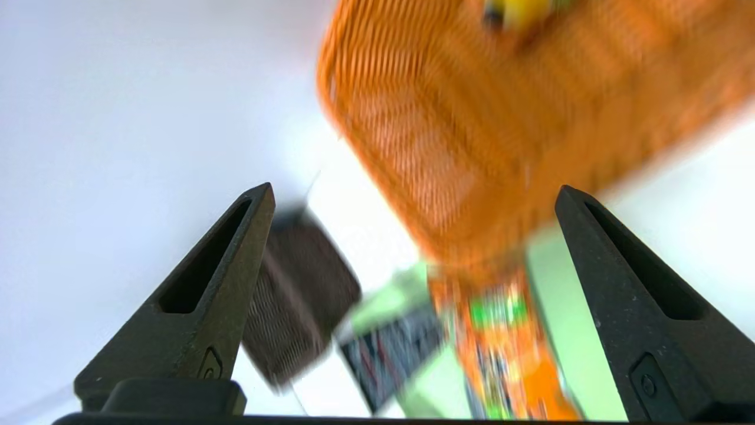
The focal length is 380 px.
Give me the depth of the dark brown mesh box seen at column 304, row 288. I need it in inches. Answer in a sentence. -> The distance from the camera to the dark brown mesh box seen at column 304, row 288 is 17.7 in.
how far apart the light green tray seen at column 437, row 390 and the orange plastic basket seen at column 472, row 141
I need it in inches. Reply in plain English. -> Straight-line distance, the light green tray seen at column 437, row 390 to the orange plastic basket seen at column 472, row 141: 12.4 in.
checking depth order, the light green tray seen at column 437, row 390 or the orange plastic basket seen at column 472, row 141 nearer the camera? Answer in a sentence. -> The light green tray seen at column 437, row 390 and the orange plastic basket seen at column 472, row 141 differ in depth, and the closer of them is the orange plastic basket.
